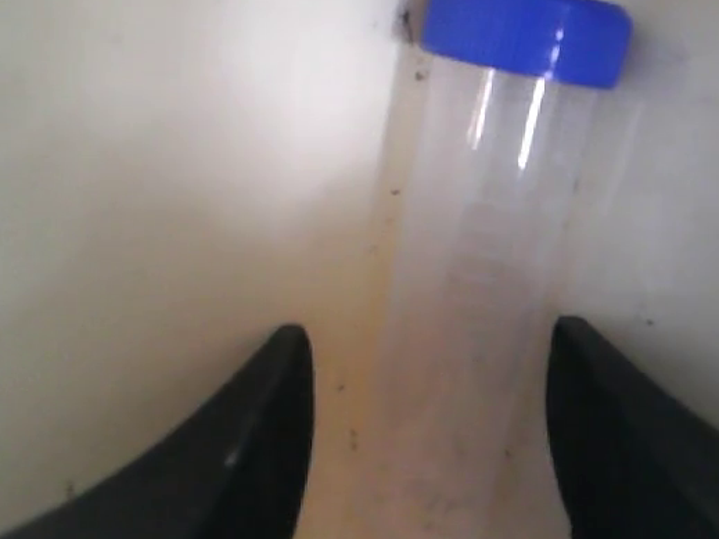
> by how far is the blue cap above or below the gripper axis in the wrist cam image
60 mm up
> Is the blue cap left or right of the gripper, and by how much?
13 mm to the right
